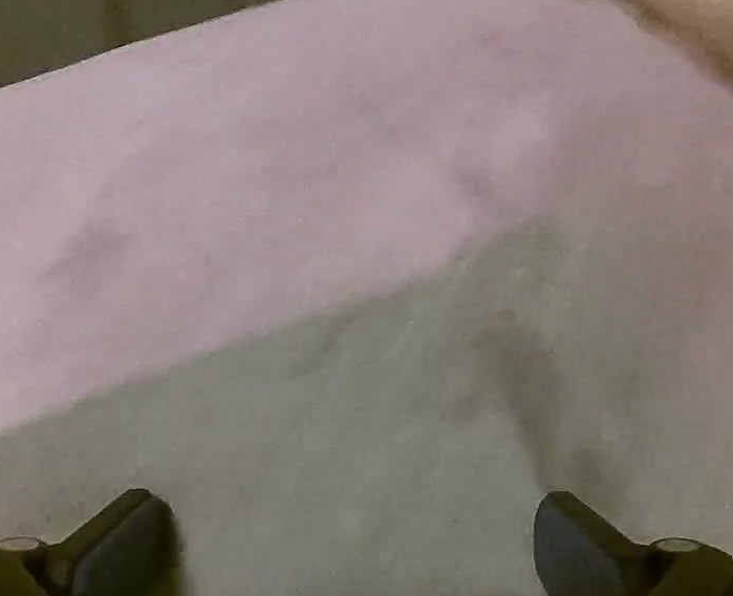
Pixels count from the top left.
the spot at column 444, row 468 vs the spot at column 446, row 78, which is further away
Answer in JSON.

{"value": "spot at column 446, row 78"}

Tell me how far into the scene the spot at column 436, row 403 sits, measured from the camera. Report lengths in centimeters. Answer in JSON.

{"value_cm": 18.1}

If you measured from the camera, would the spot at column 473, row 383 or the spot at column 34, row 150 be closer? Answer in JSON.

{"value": "spot at column 473, row 383"}

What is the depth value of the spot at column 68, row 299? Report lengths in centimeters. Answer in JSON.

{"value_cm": 21.2}

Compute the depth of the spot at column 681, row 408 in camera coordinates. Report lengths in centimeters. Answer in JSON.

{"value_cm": 17.7}

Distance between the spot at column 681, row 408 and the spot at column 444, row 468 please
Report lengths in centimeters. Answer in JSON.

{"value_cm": 6.1}

